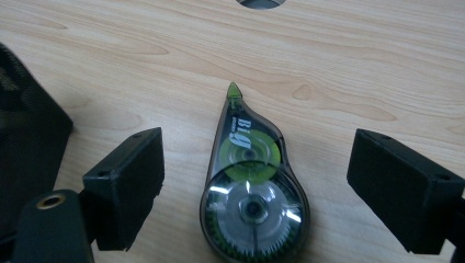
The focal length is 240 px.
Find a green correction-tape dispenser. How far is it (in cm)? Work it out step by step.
Position in the image: (253, 205)
Endpoints: (209, 167), (301, 187)
Size in pixels = √((301 − 209)² + (187 − 167)²) = 94 px
Real size ≈ 4.5 cm
Depth = focal length × real size / size in pixels = 240 × 4.5 / 94 = 11.5 cm
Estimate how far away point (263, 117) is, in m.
0.136
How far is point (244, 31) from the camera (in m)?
0.195
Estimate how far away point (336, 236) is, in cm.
11.3
